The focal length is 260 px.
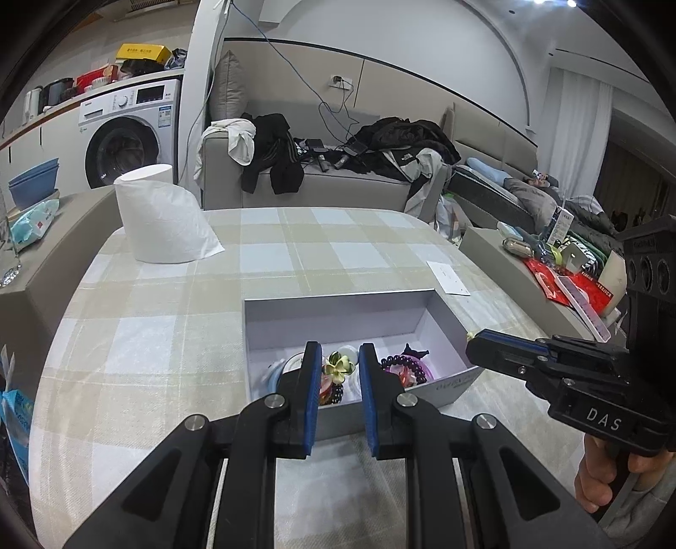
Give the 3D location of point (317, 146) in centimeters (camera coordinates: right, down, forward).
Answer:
(-10.0, -71.3, 116.8)

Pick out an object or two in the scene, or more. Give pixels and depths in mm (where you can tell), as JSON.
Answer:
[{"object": "white card", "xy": [448, 277], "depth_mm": 401}, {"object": "dark bead bracelet", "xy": [407, 362]}, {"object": "sofa", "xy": [338, 186], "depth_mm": 1186}, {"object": "open grey box", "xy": [338, 315], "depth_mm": 227}, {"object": "pale flower hair clip", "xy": [338, 364], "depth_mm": 121}]

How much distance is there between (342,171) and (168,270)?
3.732ft

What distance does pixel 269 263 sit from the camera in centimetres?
34.4

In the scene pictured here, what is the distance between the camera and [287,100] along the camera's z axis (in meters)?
1.32

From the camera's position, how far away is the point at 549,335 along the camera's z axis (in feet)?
1.05

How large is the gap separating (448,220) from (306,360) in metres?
1.72

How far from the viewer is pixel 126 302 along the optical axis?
23.3cm

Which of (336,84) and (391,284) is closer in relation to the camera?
(391,284)

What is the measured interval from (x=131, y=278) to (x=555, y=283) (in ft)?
2.21

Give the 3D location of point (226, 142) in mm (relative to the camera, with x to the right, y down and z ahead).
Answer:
(-463, -609, 890)

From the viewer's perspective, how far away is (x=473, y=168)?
1871 mm

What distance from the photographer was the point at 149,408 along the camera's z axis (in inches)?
6.09

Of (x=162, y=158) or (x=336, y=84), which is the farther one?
(x=336, y=84)

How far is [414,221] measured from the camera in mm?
579

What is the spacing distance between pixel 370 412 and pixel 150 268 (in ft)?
1.13

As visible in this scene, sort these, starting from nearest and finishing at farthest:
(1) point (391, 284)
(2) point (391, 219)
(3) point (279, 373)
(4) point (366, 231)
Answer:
(3) point (279, 373)
(1) point (391, 284)
(4) point (366, 231)
(2) point (391, 219)

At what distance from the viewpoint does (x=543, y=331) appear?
0.33 m
